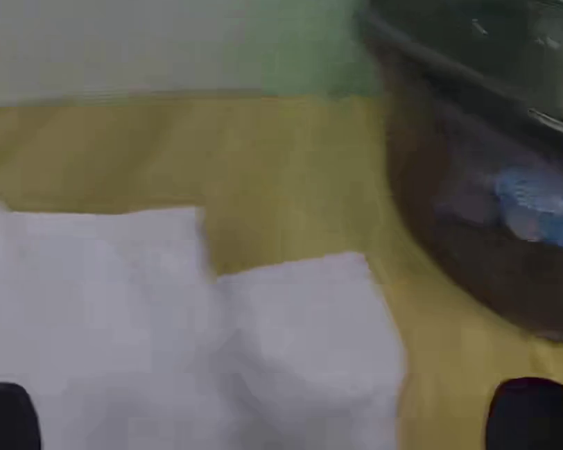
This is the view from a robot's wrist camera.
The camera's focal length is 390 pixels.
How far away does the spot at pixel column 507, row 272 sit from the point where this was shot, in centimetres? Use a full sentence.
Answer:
The distance between the lens and the spot at pixel column 507, row 272 is 19.7 centimetres.
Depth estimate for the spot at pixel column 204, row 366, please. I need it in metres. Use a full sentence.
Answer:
The spot at pixel column 204, row 366 sits 0.197 metres from the camera.
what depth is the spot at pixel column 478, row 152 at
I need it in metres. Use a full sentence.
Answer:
The depth of the spot at pixel column 478, row 152 is 0.161 metres.
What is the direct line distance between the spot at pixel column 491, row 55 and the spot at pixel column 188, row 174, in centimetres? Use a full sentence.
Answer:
The direct distance between the spot at pixel column 491, row 55 and the spot at pixel column 188, row 174 works out to 32.3 centimetres.
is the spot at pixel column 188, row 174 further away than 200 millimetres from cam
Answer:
yes
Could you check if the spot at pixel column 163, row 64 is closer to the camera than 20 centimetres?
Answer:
no
